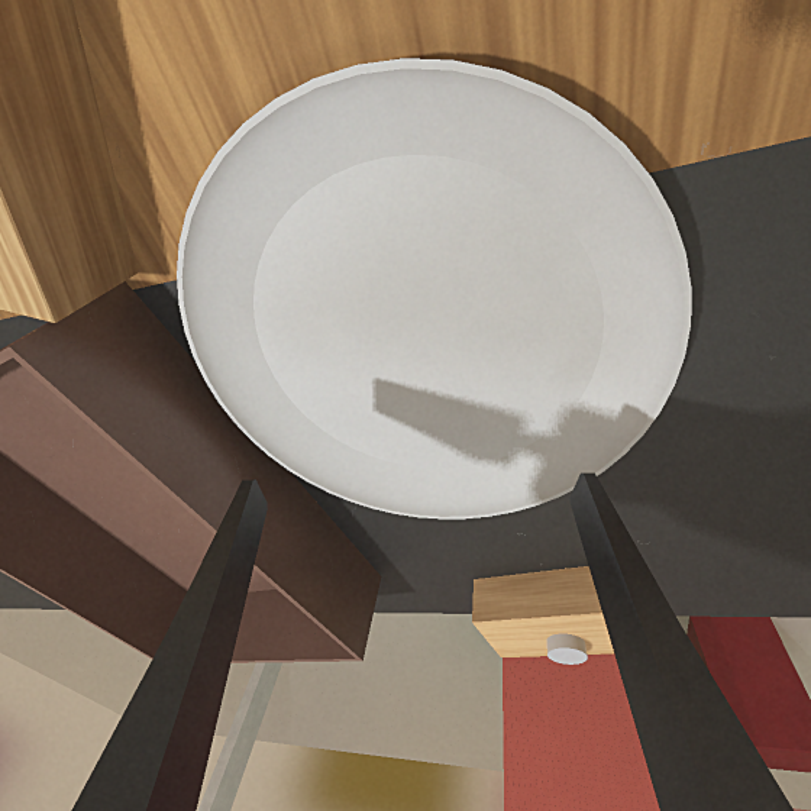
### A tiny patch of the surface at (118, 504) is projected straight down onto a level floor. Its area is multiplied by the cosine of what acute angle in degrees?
0°.

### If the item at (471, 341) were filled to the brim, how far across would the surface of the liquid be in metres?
0.171 metres.

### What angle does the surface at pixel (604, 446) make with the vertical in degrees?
50°.

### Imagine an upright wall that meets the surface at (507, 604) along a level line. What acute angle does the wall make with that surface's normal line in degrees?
90°.

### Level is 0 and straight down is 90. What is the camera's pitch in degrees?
50°.

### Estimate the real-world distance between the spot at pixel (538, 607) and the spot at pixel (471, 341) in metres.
0.163 metres.

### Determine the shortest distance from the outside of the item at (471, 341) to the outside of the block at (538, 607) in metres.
0.076 metres.

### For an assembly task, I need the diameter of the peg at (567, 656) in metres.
0.021 metres.

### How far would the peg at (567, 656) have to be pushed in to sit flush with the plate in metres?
0.007 metres.

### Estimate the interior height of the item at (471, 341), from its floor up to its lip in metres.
0.013 metres.

